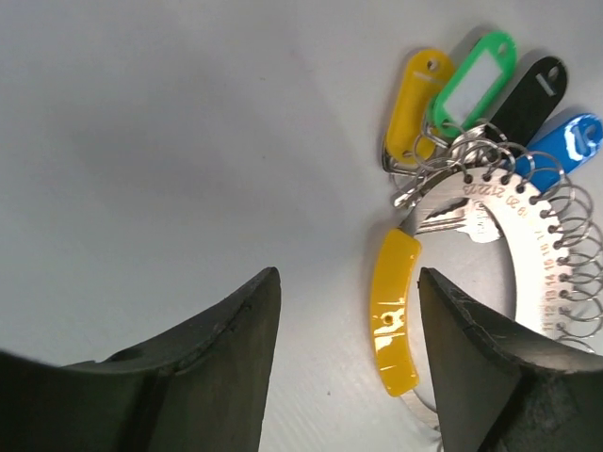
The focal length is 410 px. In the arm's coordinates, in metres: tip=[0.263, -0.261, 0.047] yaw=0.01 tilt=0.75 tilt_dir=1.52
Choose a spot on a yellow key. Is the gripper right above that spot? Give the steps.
Yellow key: pixel (430, 66)
Where the gripper would land: (345, 256)
Error right in the picture ≈ 0.037 m
Error up in the picture ≈ 0.084 m
Picture right, in the arm's axes = (cos(yaw), sin(yaw)) = (cos(0.01), sin(0.01)) = (1.000, 0.010)
Picture up, in the arm's axes = (-sin(yaw), cos(yaw)) = (-0.010, 1.000)
Move = error right * picture right + error up * picture up = 0.037 * (1.000, 0.010) + 0.084 * (-0.010, 1.000) = (0.036, 0.084) m
Target = tip + move = (0.263, -0.261) + (0.036, 0.084) = (0.299, -0.177) m
Length of the move = sqrt(0.036^2 + 0.084^2) = 0.091 m
Lined up (within 0.02 m)? 0.091 >= 0.02, so no
